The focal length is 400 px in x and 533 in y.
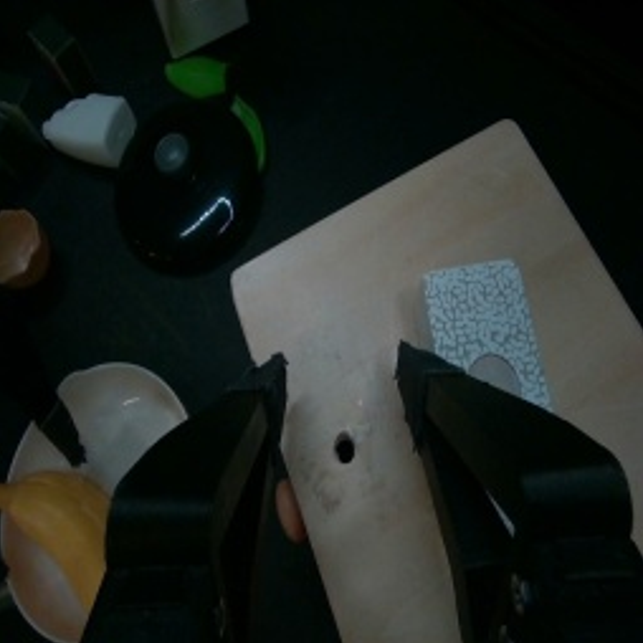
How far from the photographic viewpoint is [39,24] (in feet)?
1.033

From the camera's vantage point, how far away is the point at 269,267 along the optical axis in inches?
6.72

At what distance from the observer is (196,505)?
7.1 cm

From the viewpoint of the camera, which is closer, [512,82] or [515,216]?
[515,216]

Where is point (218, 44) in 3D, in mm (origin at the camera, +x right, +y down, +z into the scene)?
(-91, -185, 351)

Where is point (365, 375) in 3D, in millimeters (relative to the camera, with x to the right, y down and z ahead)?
(17, 16, 156)

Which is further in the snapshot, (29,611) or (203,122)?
(203,122)

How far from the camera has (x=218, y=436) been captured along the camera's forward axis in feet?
0.296

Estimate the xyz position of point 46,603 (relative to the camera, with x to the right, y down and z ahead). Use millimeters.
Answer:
(-152, 117, 220)

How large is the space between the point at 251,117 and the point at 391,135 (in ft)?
0.366

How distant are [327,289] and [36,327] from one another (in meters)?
0.236

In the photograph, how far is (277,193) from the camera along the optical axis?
0.306 meters

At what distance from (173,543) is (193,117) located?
0.937 ft

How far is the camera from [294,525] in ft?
0.601

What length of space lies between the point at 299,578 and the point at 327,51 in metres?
0.311

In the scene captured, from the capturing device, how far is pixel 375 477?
14.6 cm

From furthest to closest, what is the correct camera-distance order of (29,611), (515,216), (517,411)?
(29,611), (515,216), (517,411)

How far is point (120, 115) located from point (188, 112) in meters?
0.052

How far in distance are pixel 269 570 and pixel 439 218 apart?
0.568 ft

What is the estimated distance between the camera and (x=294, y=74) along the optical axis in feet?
1.112

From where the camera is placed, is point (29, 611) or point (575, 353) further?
point (29, 611)

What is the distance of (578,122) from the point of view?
315mm

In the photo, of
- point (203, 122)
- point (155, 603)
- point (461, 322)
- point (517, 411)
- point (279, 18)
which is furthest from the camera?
point (279, 18)
